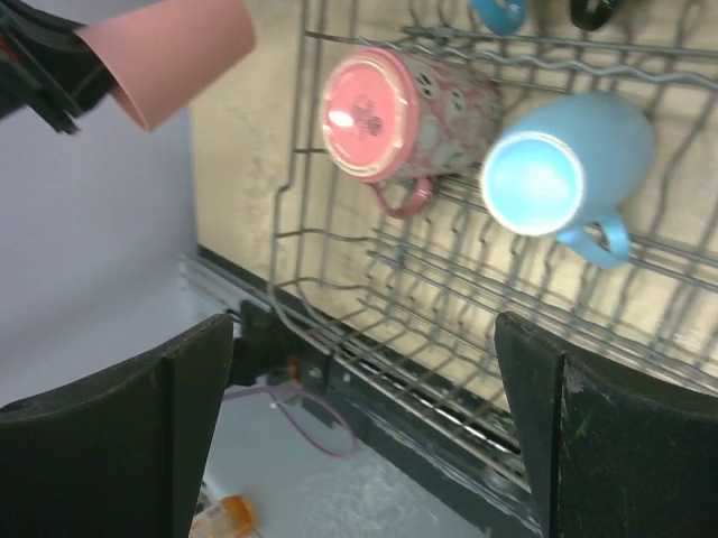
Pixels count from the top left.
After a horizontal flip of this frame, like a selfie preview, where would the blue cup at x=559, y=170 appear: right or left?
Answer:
left
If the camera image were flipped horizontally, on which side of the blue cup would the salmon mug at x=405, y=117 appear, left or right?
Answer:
right
